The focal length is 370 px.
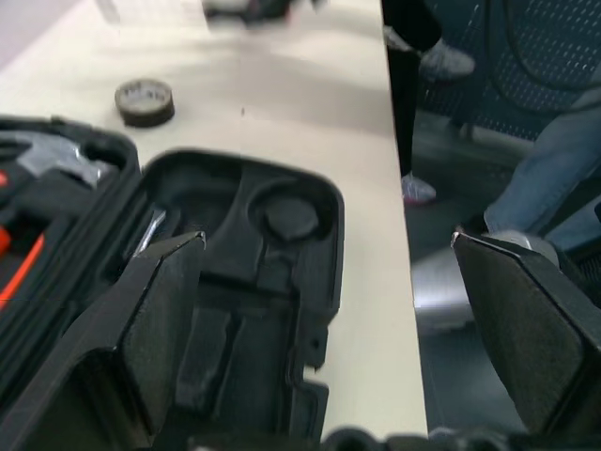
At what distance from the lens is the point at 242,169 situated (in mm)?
261

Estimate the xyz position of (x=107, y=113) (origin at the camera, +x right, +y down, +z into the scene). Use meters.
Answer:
(-0.166, -0.098, 0.315)

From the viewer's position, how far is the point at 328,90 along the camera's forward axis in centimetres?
38.4

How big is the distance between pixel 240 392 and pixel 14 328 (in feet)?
0.371

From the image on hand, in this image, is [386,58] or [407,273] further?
[386,58]

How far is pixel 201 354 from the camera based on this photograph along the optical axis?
0.180 metres

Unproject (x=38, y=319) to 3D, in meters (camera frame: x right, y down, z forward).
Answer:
(-0.128, 0.046, 0.179)

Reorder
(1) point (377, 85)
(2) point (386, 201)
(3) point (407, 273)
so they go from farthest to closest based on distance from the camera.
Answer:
(1) point (377, 85) > (2) point (386, 201) > (3) point (407, 273)

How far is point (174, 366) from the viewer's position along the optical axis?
0.081m

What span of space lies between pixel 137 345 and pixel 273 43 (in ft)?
1.452

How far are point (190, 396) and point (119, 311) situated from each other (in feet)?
0.411

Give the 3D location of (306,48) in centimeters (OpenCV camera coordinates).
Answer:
(0.7, -21.1, 43.7)

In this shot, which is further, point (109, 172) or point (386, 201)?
point (386, 201)

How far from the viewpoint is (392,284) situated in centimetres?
24.3

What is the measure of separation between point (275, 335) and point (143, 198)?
123 mm

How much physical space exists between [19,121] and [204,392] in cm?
24.0

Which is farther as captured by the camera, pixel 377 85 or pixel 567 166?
pixel 567 166

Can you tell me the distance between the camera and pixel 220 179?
0.875 ft

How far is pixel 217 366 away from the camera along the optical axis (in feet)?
0.583

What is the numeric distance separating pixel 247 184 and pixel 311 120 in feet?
0.418

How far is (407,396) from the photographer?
0.199 m

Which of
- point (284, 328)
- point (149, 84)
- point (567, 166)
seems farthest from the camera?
point (567, 166)

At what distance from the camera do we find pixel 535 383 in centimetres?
7.0
